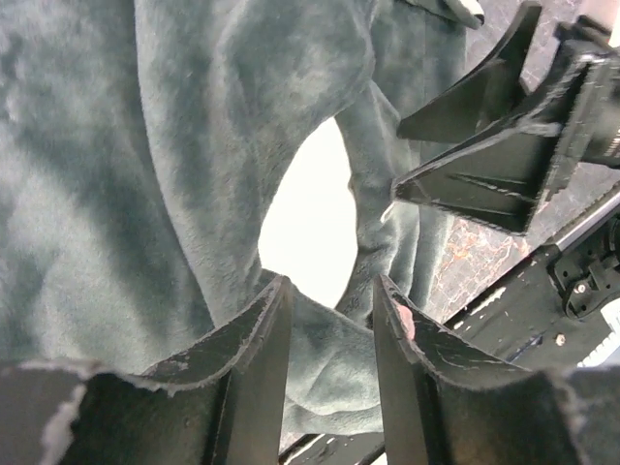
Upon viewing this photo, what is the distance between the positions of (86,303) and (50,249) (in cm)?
3.2

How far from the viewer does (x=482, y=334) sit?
376mm

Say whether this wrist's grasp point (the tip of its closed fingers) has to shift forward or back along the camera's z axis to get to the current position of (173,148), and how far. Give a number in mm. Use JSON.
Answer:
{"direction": "forward", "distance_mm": 60}

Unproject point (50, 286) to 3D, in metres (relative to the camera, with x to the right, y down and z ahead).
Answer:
(-0.130, 0.027, 0.218)

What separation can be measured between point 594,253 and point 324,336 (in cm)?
34.4

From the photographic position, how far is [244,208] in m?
0.21

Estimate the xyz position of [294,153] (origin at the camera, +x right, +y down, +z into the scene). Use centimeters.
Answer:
(-0.8, -4.5, 23.9)

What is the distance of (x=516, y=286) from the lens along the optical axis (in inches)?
15.36

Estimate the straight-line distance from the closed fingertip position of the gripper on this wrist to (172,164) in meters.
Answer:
0.11

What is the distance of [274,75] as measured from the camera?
0.822 ft

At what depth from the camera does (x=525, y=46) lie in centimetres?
27.1

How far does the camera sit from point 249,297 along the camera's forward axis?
0.699ft

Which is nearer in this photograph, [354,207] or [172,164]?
[172,164]

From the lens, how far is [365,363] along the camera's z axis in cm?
22.5

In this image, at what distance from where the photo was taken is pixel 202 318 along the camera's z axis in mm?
242

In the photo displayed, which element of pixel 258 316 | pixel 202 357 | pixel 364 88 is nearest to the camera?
pixel 202 357

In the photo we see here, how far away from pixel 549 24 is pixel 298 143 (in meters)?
0.37

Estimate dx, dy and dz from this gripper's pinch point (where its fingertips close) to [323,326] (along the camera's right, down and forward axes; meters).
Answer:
(-0.001, 0.030, 0.068)

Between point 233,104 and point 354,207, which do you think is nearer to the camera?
point 233,104

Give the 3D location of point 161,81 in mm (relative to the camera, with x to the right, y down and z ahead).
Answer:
(-73, -74, 211)

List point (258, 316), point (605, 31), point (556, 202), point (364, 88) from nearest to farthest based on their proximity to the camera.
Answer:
point (258, 316) → point (605, 31) → point (364, 88) → point (556, 202)

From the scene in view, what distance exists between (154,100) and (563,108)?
19.8cm

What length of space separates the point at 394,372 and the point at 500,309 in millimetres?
335

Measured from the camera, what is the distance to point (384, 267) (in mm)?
274

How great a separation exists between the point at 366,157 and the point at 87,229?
165mm

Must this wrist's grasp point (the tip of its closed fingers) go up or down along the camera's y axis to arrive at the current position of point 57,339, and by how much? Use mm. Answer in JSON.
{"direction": "down", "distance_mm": 36}

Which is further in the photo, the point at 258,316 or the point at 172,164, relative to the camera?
the point at 172,164
